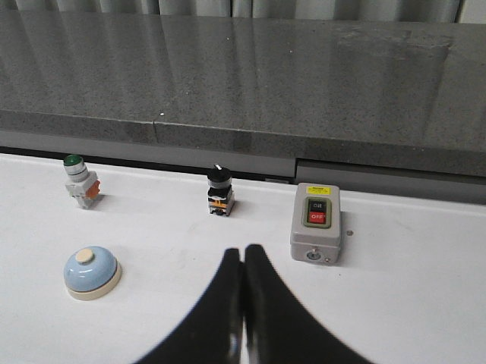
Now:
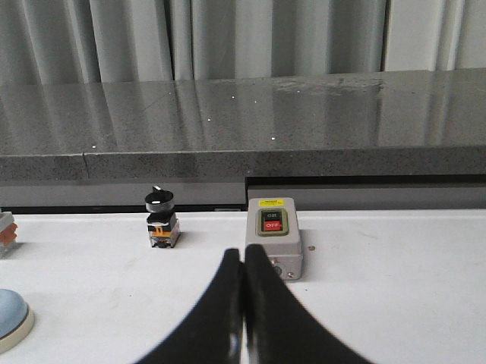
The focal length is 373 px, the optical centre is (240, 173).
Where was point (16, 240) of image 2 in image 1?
[99, 193]
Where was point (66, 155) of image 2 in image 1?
[139, 122]
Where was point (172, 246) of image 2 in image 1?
[228, 214]
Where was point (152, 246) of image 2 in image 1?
[210, 212]
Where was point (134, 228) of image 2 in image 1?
[195, 191]
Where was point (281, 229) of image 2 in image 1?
[324, 222]
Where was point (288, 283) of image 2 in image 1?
[324, 265]
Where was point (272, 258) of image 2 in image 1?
[313, 247]
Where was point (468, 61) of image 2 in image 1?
out of view
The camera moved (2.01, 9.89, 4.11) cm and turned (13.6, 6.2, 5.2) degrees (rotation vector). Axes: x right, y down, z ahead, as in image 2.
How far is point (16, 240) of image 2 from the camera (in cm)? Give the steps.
Same point in image 1: (99, 193)
Lens distortion: small
With the camera's turn undone = (99, 193) rotated by (-13.6, -6.2, -5.2) degrees = (49, 304)
Shift in y = 304 − 240 = 64 px
Pixels from centre = 304 − 173 = 131 px
Depth = (focal length × move down − pixels from centre × move ahead) ÷ shift = (373 × 9.89 − 131 × 4.11) ÷ 64 = (3688.97 − 538.41) ÷ 64 = 3150.56 ÷ 64 = 49.2 cm
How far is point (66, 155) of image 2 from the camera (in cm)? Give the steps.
Same point in image 1: (139, 122)
Lens distortion: small
With the camera's turn undone = (139, 122) rotated by (-13.6, -6.2, -5.2) degrees = (94, 222)
Shift in y = 222 − 155 = 67 px
Pixels from centre = 222 − 173 = 49 px
Depth = (focal length × move down − pixels from centre × move ahead) ÷ shift = (373 × 9.89 − 49 × 4.11) ÷ 67 = (3688.97 − 201.39) ÷ 67 = 3487.58 ÷ 67 = 52.1 cm
